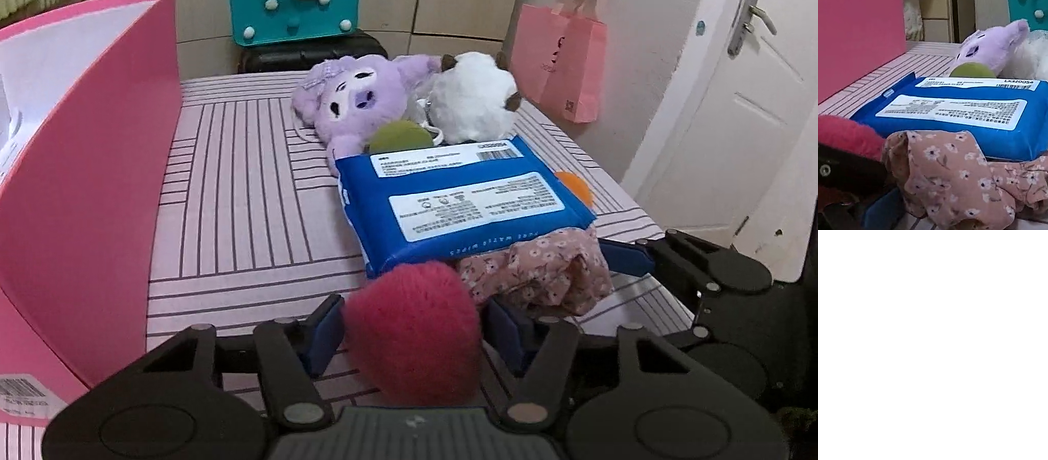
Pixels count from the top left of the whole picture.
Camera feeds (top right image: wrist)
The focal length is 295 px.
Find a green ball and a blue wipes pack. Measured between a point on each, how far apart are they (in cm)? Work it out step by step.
Green ball: at (973, 69), depth ≈ 23.9 cm
Blue wipes pack: at (967, 113), depth ≈ 15.9 cm
Offset across the image ≈ 3.9 cm
Depth offset = 23.9 − 15.9 = 8.0 cm
Total distance = √(offset across the image² + depth offset²) = √(3.9² + 8.0²) = 8.9 cm
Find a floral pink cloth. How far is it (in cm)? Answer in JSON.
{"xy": [967, 188], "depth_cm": 10.8}
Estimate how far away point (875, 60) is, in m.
0.35
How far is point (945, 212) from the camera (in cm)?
10.8
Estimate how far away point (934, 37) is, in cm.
133.6
